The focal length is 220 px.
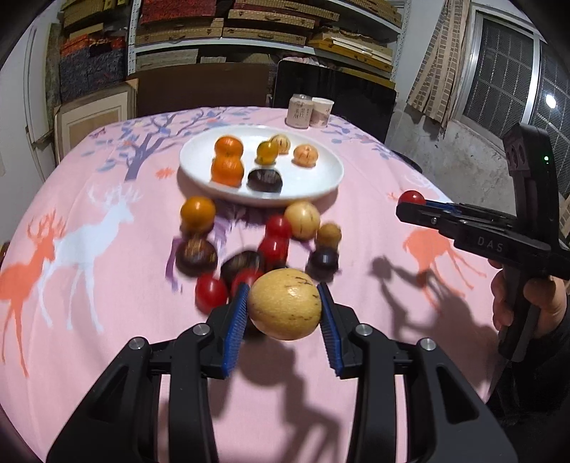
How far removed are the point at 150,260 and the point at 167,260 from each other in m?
0.020

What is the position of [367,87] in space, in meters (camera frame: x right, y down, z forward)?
(0.627, -1.077, 1.252)

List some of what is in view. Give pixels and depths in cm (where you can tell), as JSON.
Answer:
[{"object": "pale yellow fruit", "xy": [284, 308], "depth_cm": 9.4}, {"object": "pink deer-print cloth", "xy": [107, 249], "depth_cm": 18.7}, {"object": "white plate", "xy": [313, 185]}]

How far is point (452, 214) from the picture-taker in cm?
12.7

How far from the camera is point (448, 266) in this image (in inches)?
10.08

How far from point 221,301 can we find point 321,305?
92mm

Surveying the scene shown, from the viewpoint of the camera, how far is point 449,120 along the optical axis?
1.045 metres

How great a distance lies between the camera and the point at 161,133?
16.87 inches

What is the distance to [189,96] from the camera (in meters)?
1.054

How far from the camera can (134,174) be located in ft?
0.966

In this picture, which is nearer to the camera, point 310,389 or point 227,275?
point 310,389

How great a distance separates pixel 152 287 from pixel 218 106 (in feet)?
4.396

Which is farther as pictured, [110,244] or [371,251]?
[371,251]

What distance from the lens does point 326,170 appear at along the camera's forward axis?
1.172ft

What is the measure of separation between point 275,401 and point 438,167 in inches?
68.27

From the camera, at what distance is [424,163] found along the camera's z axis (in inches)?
53.95

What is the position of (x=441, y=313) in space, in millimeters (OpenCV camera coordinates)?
(190, 94, 197)

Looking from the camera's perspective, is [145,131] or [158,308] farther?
[145,131]
